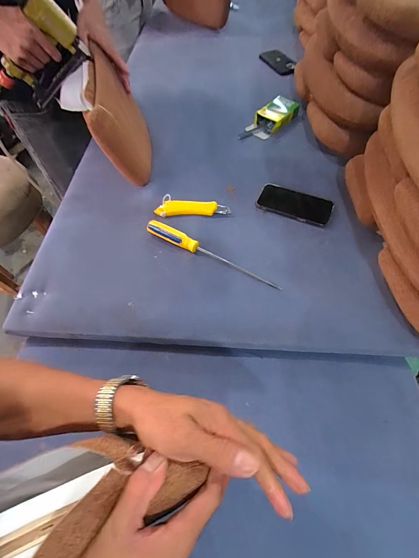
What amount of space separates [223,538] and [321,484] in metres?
0.159

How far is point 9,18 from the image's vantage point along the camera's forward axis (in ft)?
1.652

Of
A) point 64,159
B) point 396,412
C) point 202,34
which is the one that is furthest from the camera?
point 202,34

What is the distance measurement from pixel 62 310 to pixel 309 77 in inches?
33.71

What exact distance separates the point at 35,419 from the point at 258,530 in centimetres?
33.9

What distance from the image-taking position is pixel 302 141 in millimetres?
687

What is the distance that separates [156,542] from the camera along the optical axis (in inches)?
7.60

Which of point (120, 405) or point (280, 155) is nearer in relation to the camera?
point (120, 405)

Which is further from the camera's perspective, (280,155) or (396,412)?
(280,155)

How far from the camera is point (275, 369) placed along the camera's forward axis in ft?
1.493

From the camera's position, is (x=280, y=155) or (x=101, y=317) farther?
(x=280, y=155)

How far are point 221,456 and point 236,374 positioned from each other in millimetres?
259

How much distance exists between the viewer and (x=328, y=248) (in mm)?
538

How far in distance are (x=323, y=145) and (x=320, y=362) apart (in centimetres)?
52.6

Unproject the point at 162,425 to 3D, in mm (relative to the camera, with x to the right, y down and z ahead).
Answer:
(-41, 126, 225)

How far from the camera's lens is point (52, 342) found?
0.496m

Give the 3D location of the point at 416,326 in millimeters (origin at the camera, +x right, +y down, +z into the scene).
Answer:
(325, 74, 410)

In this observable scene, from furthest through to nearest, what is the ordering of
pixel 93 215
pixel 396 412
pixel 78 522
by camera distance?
pixel 93 215 > pixel 396 412 > pixel 78 522

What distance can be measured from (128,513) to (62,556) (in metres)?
0.051

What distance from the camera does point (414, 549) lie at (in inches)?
13.71

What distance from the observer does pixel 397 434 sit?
1.344ft

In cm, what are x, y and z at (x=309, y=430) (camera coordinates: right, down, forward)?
(16.2, 24.5, 42.3)

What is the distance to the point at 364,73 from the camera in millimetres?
545
